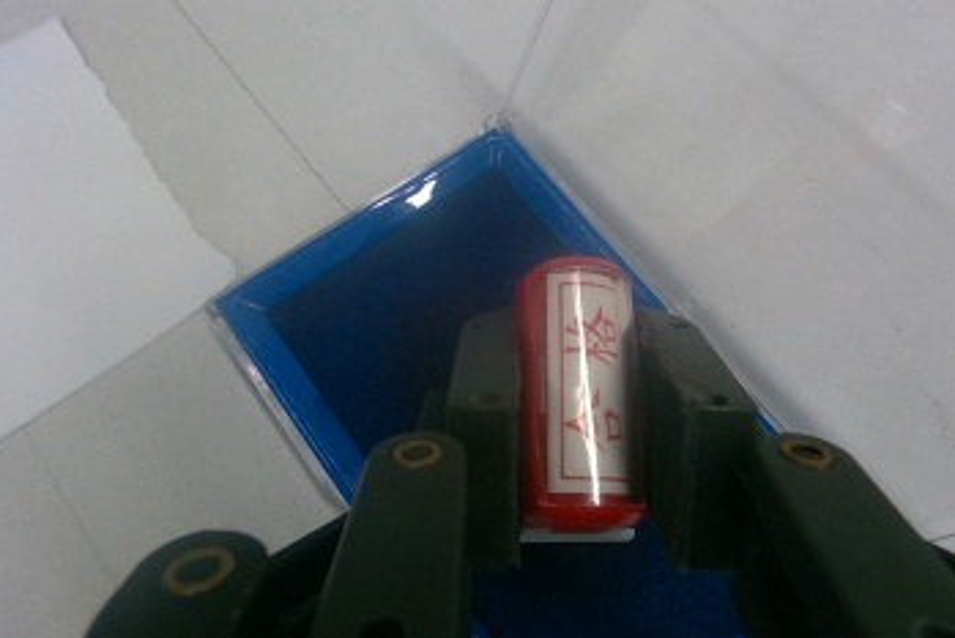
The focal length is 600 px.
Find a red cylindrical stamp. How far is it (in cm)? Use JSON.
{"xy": [581, 472], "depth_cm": 8.3}
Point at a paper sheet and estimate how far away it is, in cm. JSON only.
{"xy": [80, 266], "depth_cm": 15.1}
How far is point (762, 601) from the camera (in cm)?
6.8
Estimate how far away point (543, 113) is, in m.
0.176
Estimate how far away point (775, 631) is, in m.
0.065
